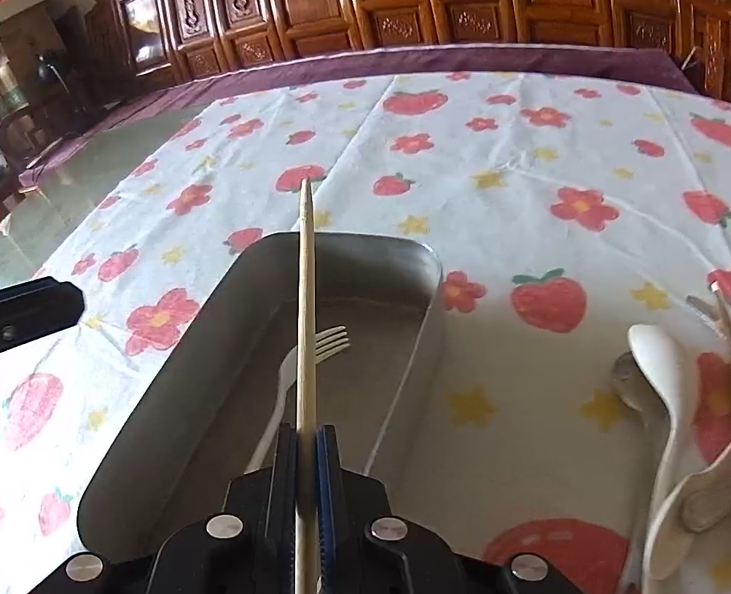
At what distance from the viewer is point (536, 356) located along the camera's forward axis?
0.239 metres

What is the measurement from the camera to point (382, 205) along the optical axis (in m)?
0.368

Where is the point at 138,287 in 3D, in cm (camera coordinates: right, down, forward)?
(-19.9, -1.1, 36.2)

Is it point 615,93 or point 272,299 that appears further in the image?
point 615,93

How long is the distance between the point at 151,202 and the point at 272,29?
1.051 m

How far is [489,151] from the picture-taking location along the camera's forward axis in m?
0.401

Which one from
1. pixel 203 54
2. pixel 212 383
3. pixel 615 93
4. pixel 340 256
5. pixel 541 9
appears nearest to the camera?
pixel 212 383

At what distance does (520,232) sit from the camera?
0.312 metres

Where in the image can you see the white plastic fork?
(288, 372)

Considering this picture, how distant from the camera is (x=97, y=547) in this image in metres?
0.152

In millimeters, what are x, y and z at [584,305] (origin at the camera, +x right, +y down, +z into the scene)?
(136, 3, 256)

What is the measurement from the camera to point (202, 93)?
119.9 centimetres

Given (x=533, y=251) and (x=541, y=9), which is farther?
(x=541, y=9)

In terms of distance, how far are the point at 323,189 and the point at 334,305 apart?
15.5cm

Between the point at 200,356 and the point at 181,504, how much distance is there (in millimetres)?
84

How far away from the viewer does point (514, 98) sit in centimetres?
47.9

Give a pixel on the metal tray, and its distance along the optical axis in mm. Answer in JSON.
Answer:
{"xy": [178, 363], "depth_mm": 220}

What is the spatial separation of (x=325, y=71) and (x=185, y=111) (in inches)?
18.25

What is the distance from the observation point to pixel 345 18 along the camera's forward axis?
1136 millimetres
